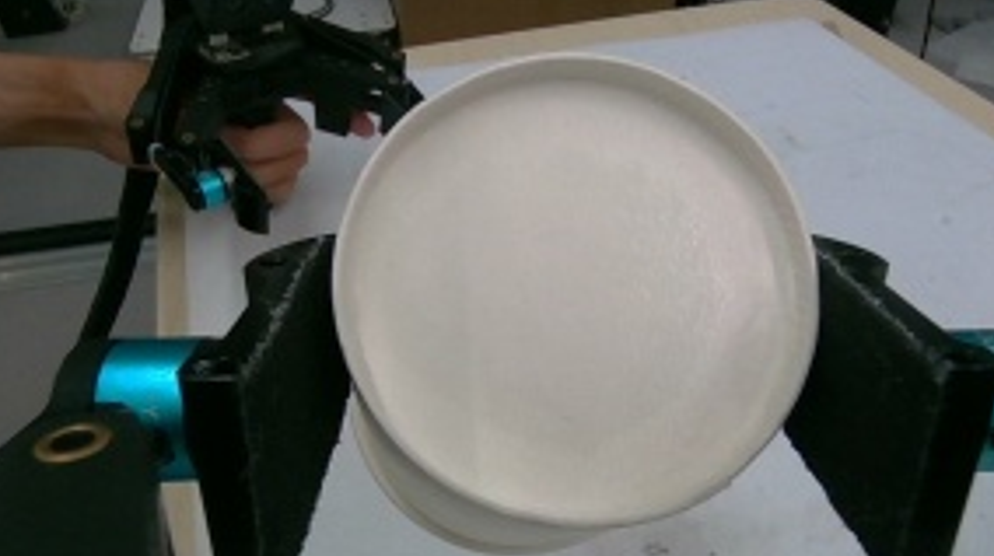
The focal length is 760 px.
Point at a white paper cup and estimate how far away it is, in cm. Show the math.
Location: (575, 264)
Endpoints: (345, 342), (809, 250)
Size in the image = √((809 − 345)² + (342 − 250)²) = 473 px
True size ≈ 5.8 cm
Depth = focal length × true size ÷ size in the image = 760 × 5.8 ÷ 473 = 9.3 cm
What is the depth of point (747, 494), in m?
0.299
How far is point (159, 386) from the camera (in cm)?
8.2
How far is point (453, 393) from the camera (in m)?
0.092
